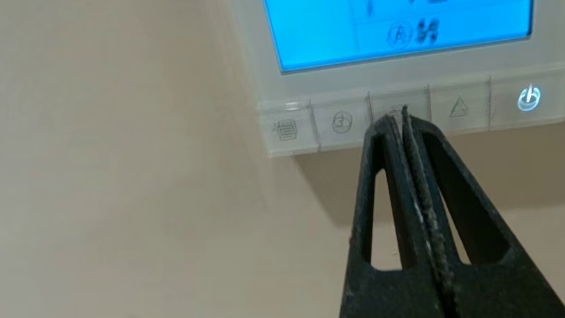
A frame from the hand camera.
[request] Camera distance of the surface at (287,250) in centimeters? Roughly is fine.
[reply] 17 cm
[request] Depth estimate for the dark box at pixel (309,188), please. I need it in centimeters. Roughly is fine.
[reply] Not in this picture
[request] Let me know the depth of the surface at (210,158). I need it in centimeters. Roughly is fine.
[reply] 15 cm
